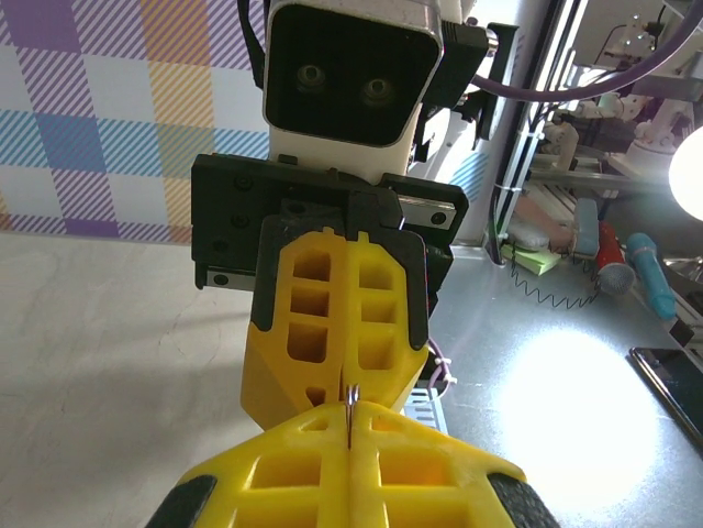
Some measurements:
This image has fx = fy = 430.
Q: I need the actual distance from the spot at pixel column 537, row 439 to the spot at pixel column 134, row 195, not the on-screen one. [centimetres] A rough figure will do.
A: About 68 cm
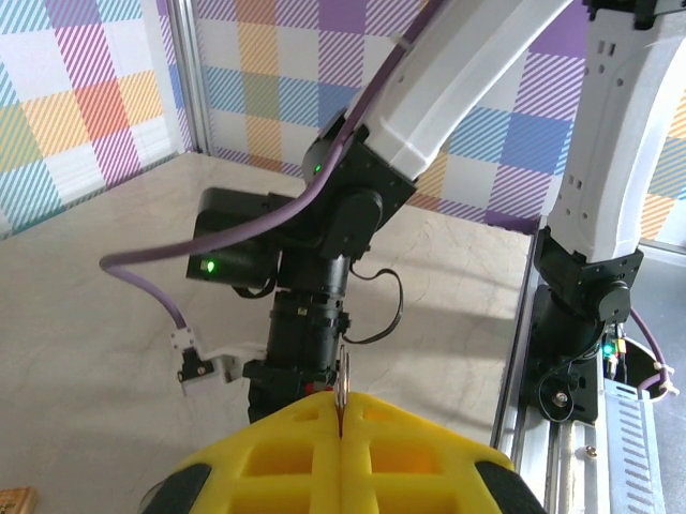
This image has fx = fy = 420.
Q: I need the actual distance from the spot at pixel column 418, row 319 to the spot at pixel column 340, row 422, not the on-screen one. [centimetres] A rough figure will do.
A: About 45 cm
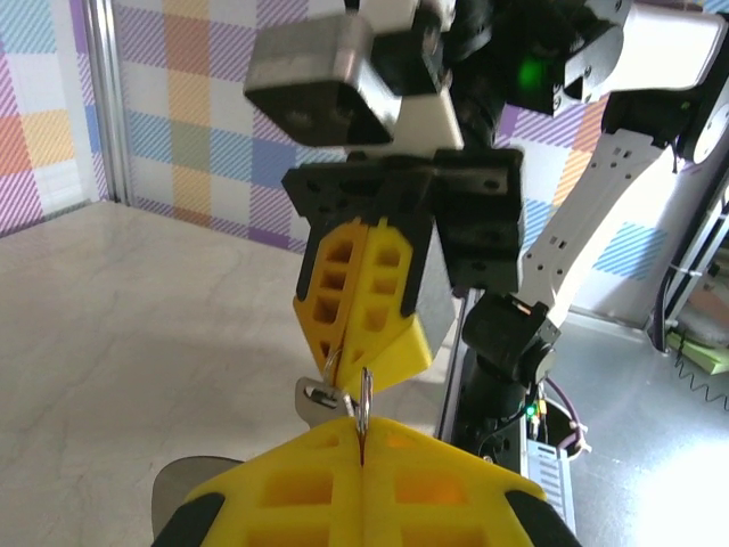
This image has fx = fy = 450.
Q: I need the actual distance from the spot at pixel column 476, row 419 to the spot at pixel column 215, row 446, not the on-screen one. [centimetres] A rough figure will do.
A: About 27 cm
